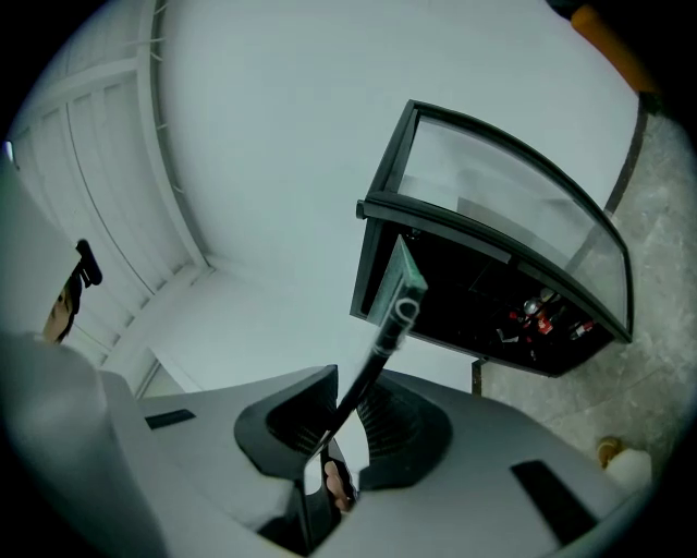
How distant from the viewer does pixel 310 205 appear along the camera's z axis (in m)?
0.73

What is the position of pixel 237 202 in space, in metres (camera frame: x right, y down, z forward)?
(-0.689, -0.501, 0.856)

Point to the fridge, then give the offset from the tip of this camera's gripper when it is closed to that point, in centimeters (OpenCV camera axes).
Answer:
(490, 289), offset (60.5, -2.3, 45.5)

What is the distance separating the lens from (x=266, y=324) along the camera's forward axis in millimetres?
1108

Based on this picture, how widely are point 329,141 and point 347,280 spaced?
2.322 feet

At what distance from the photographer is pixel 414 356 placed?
1036mm

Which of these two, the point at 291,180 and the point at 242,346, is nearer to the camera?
the point at 291,180

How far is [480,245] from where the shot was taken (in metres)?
0.21

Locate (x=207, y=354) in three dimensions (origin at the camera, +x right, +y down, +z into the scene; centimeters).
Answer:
(-99.5, 51.4, 89.6)

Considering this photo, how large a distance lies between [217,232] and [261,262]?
510 millimetres

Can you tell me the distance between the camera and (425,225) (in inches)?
9.06

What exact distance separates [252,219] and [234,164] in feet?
1.14

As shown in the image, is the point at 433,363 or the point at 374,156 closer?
the point at 374,156

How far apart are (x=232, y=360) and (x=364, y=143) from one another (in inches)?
54.34

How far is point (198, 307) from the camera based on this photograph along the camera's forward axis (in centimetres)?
113.3

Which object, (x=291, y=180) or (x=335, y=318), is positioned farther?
(x=335, y=318)

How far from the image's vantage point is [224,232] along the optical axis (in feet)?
3.57

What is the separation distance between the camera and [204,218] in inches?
42.41
